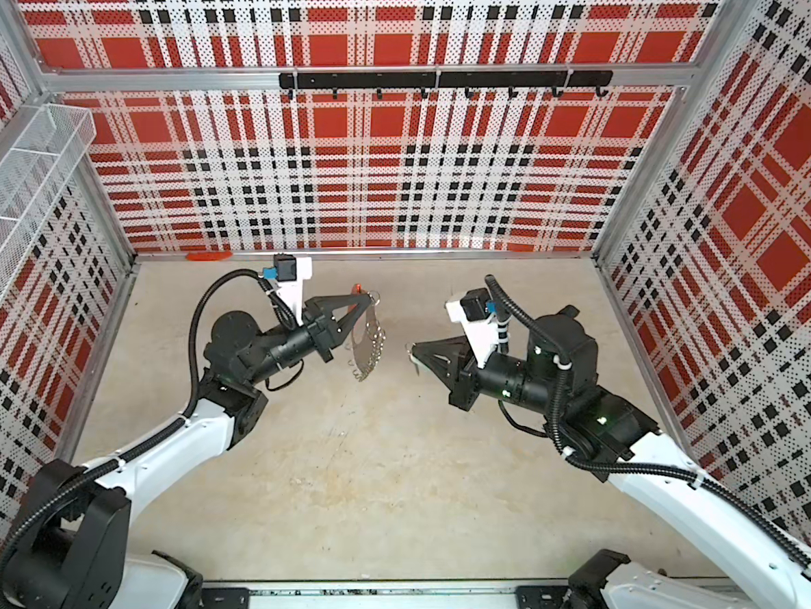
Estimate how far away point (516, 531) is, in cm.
82.8
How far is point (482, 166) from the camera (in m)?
1.119
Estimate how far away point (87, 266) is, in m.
1.128
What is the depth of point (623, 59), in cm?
91.4
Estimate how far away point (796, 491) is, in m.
0.741
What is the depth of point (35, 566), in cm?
43.3
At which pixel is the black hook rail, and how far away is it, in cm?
(333, 81), 90.9 cm
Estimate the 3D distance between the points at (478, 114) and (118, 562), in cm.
95.7
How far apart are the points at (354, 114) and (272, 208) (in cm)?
31.1
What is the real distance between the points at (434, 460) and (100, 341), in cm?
78.4
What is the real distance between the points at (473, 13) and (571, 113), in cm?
29.7
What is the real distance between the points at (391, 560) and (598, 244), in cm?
91.0
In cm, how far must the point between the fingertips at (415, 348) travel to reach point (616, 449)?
27.5
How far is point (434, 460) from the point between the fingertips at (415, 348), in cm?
30.9
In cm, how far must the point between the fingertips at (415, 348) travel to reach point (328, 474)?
33.2
